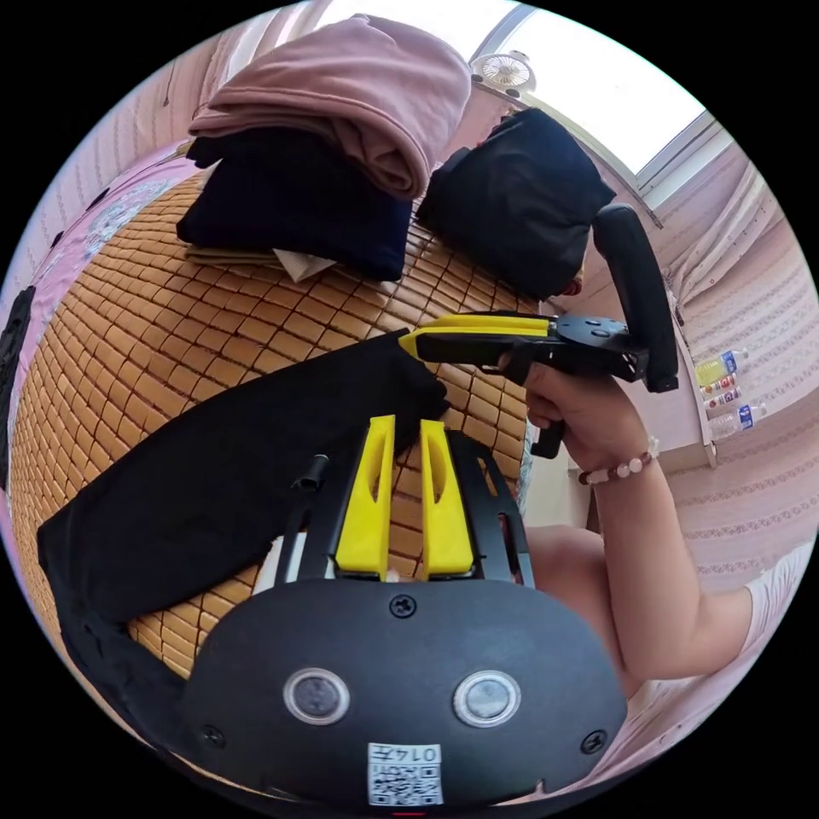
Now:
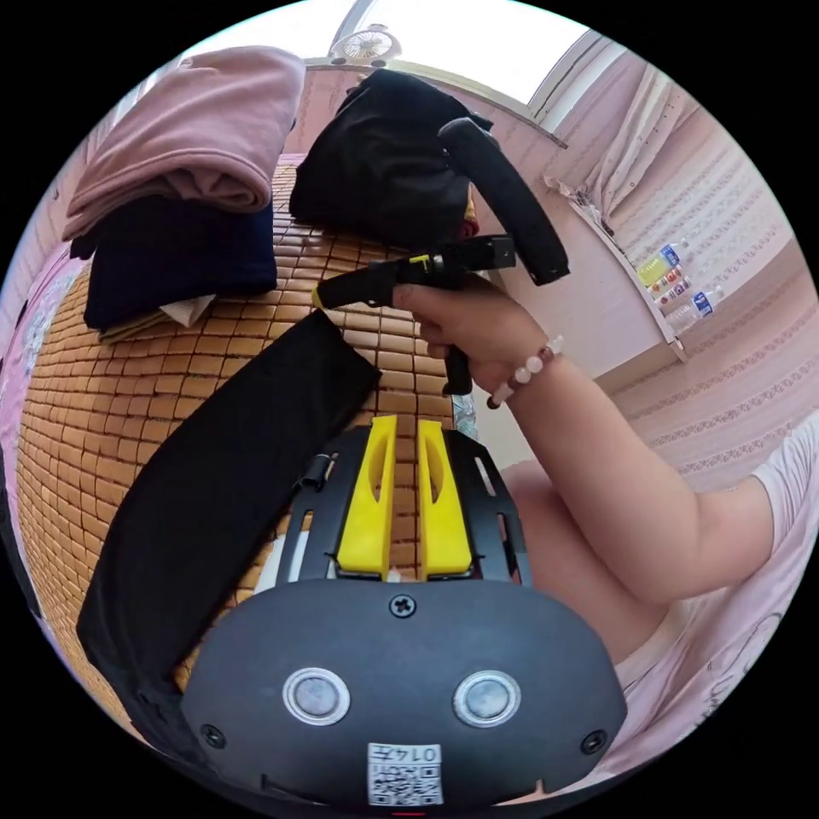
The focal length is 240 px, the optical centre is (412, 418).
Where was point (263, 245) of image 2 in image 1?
[398, 234]
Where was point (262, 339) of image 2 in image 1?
[369, 324]
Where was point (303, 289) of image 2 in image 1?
[417, 291]
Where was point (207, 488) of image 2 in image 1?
[270, 453]
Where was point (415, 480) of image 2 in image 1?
hidden
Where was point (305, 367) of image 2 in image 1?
[408, 369]
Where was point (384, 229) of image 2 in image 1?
[502, 263]
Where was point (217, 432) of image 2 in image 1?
[301, 400]
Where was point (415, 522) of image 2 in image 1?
hidden
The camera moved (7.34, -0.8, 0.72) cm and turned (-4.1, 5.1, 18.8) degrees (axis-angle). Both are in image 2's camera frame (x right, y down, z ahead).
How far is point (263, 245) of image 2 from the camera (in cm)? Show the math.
Match in image 1: (398, 234)
Lens distortion: too large to triangulate
Estimated depth ≈ 21.8 cm
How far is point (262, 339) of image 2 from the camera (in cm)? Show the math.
Match in image 1: (369, 324)
Lens distortion: too large to triangulate
Estimated depth ≈ 25.5 cm
